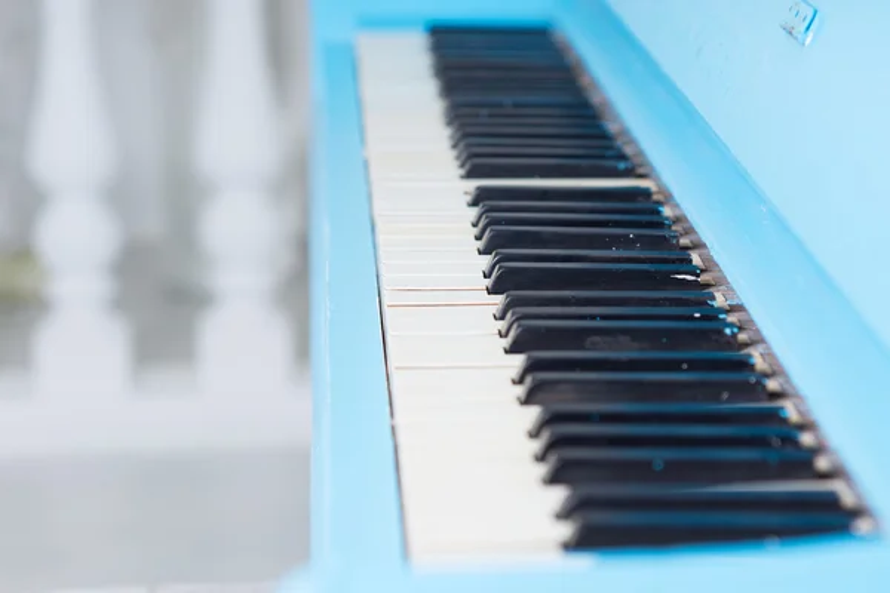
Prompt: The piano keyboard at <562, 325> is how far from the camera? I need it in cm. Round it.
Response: 141 cm

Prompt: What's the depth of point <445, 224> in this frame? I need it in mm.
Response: 1643 mm

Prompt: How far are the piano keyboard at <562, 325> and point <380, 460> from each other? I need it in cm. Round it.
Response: 21 cm

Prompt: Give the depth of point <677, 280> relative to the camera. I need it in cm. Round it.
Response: 150 cm

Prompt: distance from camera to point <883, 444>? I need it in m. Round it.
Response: 1.24 m

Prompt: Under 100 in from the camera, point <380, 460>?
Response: yes

